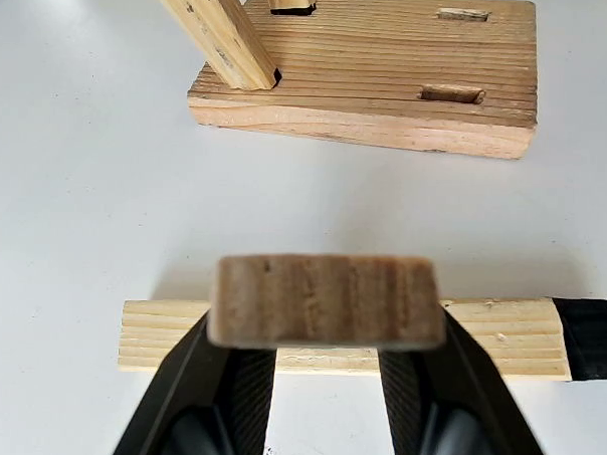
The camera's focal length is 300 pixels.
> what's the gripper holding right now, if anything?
it's holding a piece of wood between its two black fingers.
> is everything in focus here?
no, the thing closest to the camera is blurry while the stuff on the white surface behind it is fairly sharp.
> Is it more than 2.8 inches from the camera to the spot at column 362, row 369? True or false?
true
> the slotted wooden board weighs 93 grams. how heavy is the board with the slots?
the slotted board weighs 93 grams.
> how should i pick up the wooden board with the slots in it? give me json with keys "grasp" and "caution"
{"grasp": "hold it by its outer edges, away from the slots", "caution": "keep it level and don't knock the upright piece standing on it"}
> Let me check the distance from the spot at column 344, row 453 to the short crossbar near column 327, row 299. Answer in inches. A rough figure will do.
4 inches
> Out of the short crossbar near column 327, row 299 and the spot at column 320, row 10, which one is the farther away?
the spot at column 320, row 10
